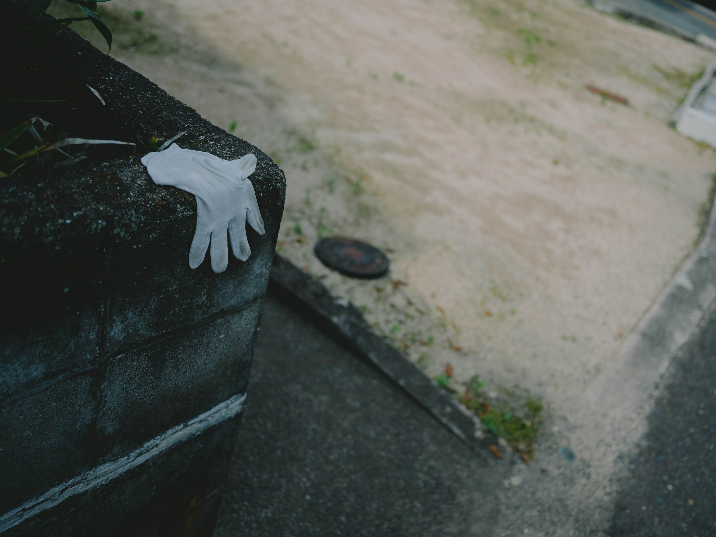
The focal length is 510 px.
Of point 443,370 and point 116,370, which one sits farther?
point 443,370

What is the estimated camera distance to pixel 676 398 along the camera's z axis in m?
4.27

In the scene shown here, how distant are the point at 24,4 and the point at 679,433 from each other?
4.77m

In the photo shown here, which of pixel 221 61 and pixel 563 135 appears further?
pixel 563 135

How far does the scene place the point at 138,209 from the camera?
3.95 ft

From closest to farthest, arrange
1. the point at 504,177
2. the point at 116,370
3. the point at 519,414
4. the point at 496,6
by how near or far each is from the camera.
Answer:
the point at 116,370, the point at 519,414, the point at 504,177, the point at 496,6

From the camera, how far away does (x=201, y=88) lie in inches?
231

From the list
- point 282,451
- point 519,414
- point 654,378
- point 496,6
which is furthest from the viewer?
point 496,6

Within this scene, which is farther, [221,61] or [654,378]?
[221,61]

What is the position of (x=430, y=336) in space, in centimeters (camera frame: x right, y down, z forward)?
(56, 53, 399)

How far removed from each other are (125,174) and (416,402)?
257cm

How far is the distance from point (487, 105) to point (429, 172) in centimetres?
310

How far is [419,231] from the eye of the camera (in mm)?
5070

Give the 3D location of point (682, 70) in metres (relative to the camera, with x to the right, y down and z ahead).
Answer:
(8.69, -5.29, 13.70)

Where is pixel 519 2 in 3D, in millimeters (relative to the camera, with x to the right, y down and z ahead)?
(4715, -7795, 15000)

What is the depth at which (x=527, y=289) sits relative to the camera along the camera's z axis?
4848mm

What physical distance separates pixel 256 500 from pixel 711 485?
3.17 meters

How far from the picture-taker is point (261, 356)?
3.35 m

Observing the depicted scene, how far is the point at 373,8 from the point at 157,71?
21.7ft

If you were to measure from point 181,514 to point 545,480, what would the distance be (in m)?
2.29

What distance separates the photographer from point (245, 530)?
2.44m

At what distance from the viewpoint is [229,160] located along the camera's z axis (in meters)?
1.50

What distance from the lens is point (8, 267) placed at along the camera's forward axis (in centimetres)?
104
